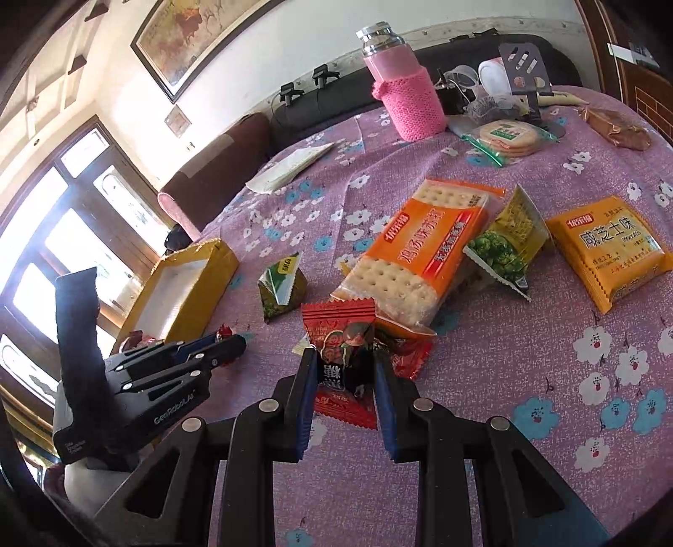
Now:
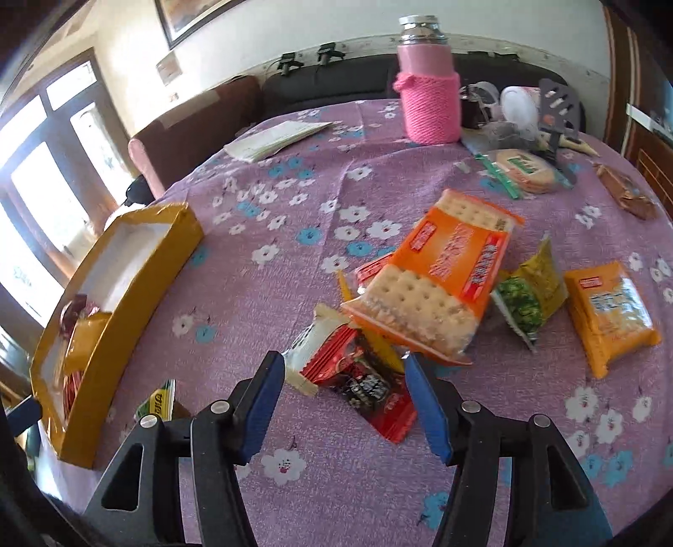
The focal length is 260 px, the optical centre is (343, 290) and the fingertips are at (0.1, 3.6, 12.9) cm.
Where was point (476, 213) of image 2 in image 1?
[451, 195]
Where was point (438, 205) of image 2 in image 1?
[415, 196]
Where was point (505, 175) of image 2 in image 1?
[489, 147]
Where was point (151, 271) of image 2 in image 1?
[194, 300]
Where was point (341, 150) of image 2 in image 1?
[344, 165]
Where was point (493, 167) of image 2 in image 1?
[478, 143]
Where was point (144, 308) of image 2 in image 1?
[194, 331]
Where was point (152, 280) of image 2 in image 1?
[197, 307]
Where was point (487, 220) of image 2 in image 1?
[461, 200]
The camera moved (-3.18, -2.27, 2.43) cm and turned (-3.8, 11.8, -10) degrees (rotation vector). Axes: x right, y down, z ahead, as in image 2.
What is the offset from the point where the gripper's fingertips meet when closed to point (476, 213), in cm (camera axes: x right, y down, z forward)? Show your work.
Same point in image 1: (451, 195)
Lens distortion: significant, but it mostly cancels in the depth
Corrected for the turn = (451, 195) rotated by (3.8, -11.8, 10) degrees = (410, 197)
Parallax in x = 410 - 476 = -66 px
Pixels from centre = 410 - 343 = 67 px
Depth = (focal length * move right - pixels from centre * move ahead) / parallax = (260 * (-3.18) - 67 * 2.43) / (-66) = (-826.8 - 162.81) / (-66) = -989.61 / (-66) = 15.0 cm
Right of the camera: about 8.8 cm
Down from the camera: about -5.1 cm
From the fingertips = (right, down, depth) - fingertips = (8.8, -5.1, 15.0) - (0.1, 3.6, 12.9) = (8.7, -8.7, 2.1) cm
Would the fingertips close on that exact spot? no
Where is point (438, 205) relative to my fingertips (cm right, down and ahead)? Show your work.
Same point in image 1: (415, 196)
Lens distortion: small
Corrected for the turn = (415, 196) rotated by (3.8, -11.8, 10) degrees = (377, 190)
Parallax in x = 377 - 438 = -61 px
Pixels from centre = 377 - 343 = 34 px
Depth = (focal length * move right - pixels from centre * move ahead) / parallax = (260 * (-3.18) - 34 * 2.43) / (-61) = (-826.8 - 82.62) / (-61) = -909.42 / (-61) = 14.9 cm
Right of the camera: about 6.0 cm
Down from the camera: about -5.3 cm
From the fingertips = (right, down, depth) - fingertips = (6.0, -5.3, 14.9) - (0.1, 3.6, 12.9) = (5.9, -8.9, 2.0) cm
Would the fingertips close on that exact spot? no
